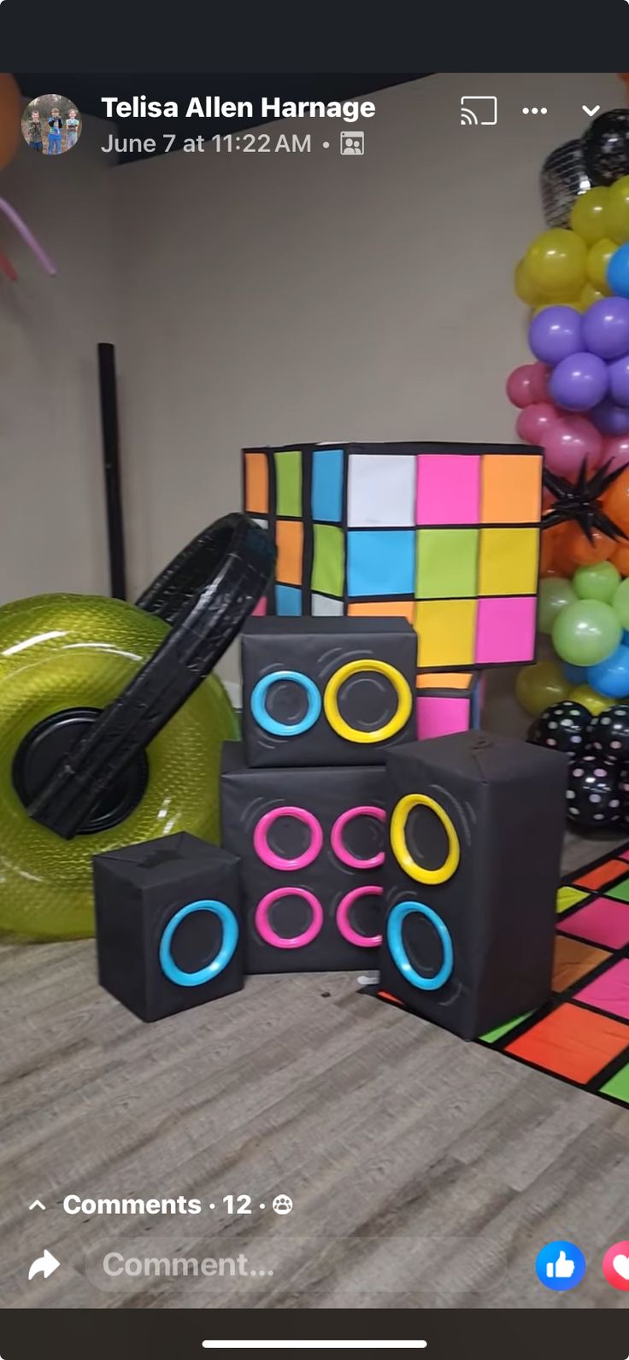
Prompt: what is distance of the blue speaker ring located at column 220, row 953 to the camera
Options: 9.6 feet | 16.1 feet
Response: 9.6 feet

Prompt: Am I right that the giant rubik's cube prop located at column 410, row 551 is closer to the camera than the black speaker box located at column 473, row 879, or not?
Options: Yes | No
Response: No

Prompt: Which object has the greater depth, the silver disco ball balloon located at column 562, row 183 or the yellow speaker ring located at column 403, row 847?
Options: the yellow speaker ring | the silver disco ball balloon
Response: the silver disco ball balloon

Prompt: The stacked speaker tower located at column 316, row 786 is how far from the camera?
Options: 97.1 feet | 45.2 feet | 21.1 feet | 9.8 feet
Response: 9.8 feet

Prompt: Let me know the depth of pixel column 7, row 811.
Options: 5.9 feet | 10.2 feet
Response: 10.2 feet

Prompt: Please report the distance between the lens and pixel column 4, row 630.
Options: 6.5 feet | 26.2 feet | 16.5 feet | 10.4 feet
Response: 10.4 feet

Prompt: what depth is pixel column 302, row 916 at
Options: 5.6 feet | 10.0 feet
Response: 10.0 feet

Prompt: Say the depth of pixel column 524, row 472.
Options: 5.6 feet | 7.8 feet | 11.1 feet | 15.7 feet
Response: 11.1 feet

